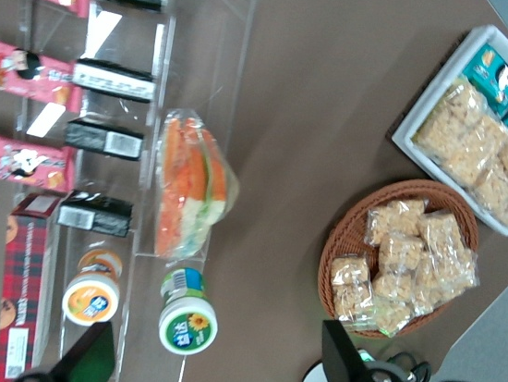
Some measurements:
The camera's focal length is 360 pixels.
If the green-lidded jar located at 187,322 were nudged slightly to the left from the camera's view, would the green-lidded jar located at 187,322 and the orange-lidded jar located at 90,298 end up further apart or closer together? -> Closer together.
If x were measured leftward from the right edge, which of the orange-lidded jar located at 90,298 and the image centre would have the higher x, the centre or the object? -> The object.
Someone who gets it wrong says the green-lidded jar located at 187,322 is on which side of the gripper in the camera view, right or left? -> Right.
